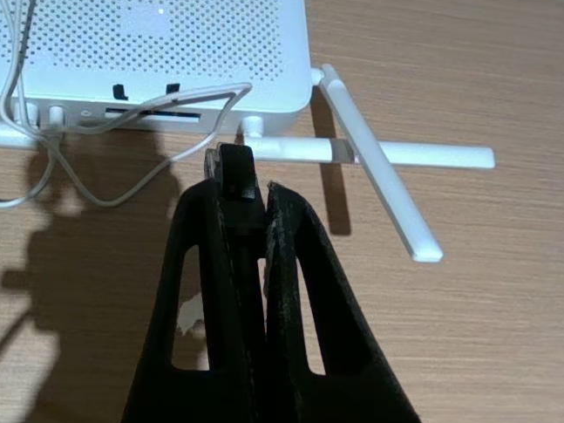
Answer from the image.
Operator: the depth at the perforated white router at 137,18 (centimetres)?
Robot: about 32.2 centimetres
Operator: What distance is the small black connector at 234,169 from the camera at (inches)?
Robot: about 5.1 inches
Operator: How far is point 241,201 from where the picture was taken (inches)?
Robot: about 4.9 inches
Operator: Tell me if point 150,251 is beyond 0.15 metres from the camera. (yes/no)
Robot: yes
